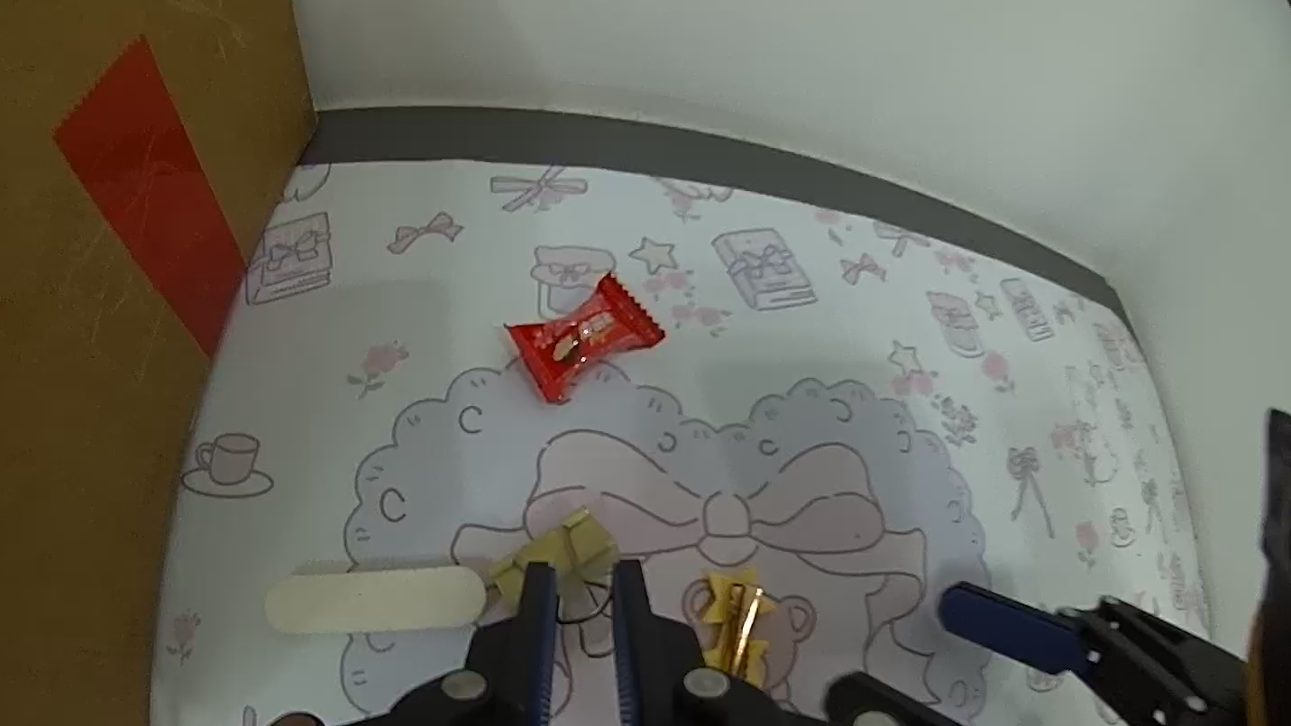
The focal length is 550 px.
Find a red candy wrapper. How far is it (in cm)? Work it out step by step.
Location: (584, 335)
Endpoints: (525, 370), (637, 301)
Size in pixels = sqrt((637 - 525)**2 + (370 - 301)**2) = 132 px
Physical size ~ 4.4 cm
Distance from the camera = focal length * physical size / size in pixels = 550 * 4.4 / 132 = 18.3 cm
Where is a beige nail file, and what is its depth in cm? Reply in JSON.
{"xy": [377, 601], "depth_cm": 13.9}
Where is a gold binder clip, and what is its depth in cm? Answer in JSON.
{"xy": [571, 551], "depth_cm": 15.3}
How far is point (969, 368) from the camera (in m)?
0.214
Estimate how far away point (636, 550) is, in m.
0.162
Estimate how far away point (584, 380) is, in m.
0.182
